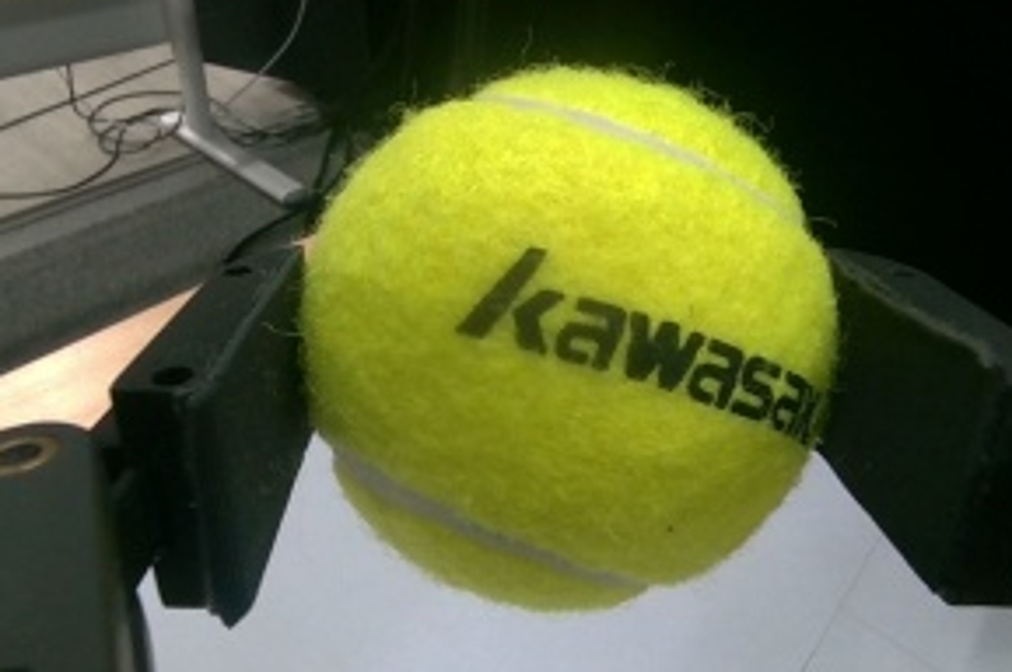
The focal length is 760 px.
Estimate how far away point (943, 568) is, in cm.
8.0
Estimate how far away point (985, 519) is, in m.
0.08
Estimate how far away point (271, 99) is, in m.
2.18
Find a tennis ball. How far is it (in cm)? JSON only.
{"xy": [569, 299], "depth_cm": 6.3}
